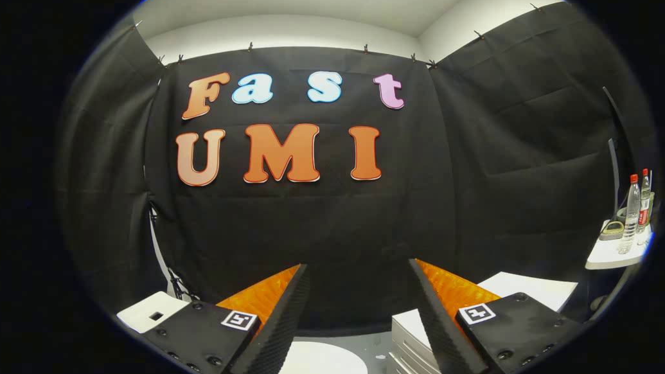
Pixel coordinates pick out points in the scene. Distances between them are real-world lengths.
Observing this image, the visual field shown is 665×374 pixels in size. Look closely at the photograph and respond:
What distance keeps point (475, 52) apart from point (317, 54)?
46.30 inches

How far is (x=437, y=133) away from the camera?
4.200ft

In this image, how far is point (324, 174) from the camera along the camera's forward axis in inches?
44.73

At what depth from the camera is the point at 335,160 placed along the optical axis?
1147 mm

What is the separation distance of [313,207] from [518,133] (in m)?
1.24

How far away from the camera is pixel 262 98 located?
1118 mm

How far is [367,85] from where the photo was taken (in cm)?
125.0

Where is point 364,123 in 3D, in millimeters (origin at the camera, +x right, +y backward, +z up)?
(186, -1198, 435)

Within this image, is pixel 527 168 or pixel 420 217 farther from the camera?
pixel 420 217

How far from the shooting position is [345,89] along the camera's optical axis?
1.21 meters

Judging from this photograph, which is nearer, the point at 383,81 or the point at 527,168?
the point at 527,168

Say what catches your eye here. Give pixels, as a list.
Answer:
- round white toilet lid (322, 372)
- small white worktop (604, 258)

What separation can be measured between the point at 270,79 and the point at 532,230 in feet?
5.90

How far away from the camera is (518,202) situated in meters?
0.77

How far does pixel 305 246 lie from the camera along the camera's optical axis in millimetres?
1115

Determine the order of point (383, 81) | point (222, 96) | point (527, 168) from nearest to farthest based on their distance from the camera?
point (527, 168), point (222, 96), point (383, 81)

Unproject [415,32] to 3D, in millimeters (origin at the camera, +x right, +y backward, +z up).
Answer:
(1159, -2154, 2701)

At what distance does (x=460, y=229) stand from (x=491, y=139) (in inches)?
27.50
